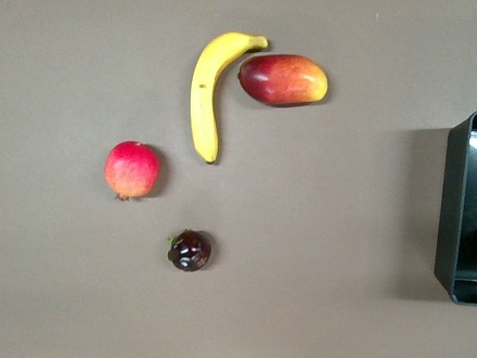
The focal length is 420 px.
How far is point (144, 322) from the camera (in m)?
0.677
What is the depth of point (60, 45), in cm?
62.4
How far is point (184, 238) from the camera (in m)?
0.614
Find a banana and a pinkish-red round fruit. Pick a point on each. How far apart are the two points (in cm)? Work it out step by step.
Banana: pixel (222, 50), depth ≈ 57.4 cm
Pinkish-red round fruit: pixel (131, 167), depth ≈ 57.6 cm
Offset in the image plane ≈ 20.4 cm
Depth offset = 57.6 - 57.4 = 0.2 cm
Straight-line distance = sqrt(offset in the image plane^2 + depth offset^2) = sqrt(20.4^2 + 0.2^2) = 20.4 cm
